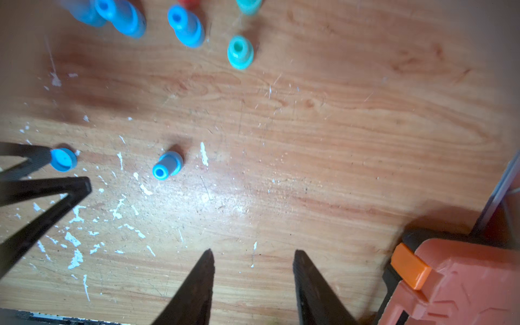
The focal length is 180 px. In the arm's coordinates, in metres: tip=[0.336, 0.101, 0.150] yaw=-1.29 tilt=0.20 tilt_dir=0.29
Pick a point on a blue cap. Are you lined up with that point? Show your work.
Blue cap: pixel (64, 159)
Spot straight below the gripper: (256, 171)
Error right in the image ≈ -0.232 m
Error up in the image ≈ 0.015 m
Image right, in the arm's axes = (cos(yaw), sin(yaw)) = (cos(-1.29), sin(-1.29)) = (0.277, -0.961)
Image up, in the arm's axes = (-sin(yaw), cos(yaw)) = (0.961, 0.277)
Move = error right × image right + error up × image up = -0.232 × (0.277, -0.961) + 0.015 × (0.961, 0.277) = (-0.050, 0.227) m
New position = tip + move = (0.336, 0.101) + (-0.050, 0.227) = (0.286, 0.328) m
Length of the move = √((-0.050)² + 0.227²) = 0.232 m
Lined up (within 0.02 m)? 0.232 ≥ 0.02, so no
